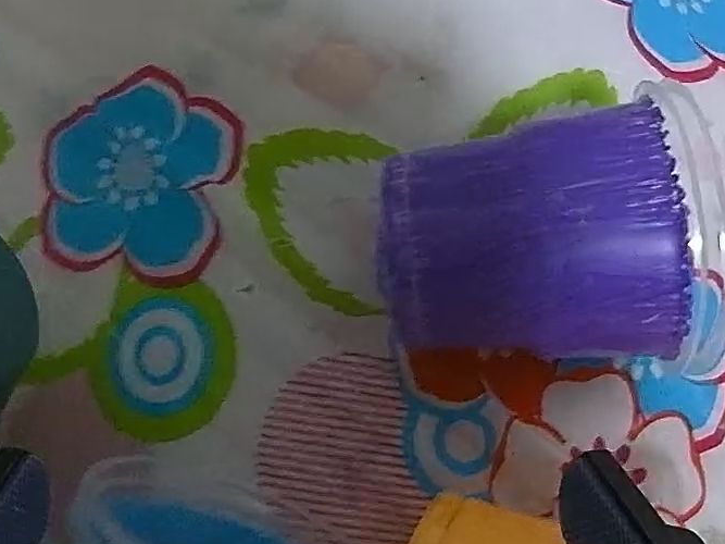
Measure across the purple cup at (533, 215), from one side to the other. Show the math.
Physical size ≈ 5.9 cm
Edges: (517, 125), (560, 360)
Size in the image = √((560 - 517)² + (360 - 125)²) = 239 px
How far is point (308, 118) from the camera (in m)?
0.225
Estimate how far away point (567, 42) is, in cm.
22.1
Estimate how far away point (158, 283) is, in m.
0.216
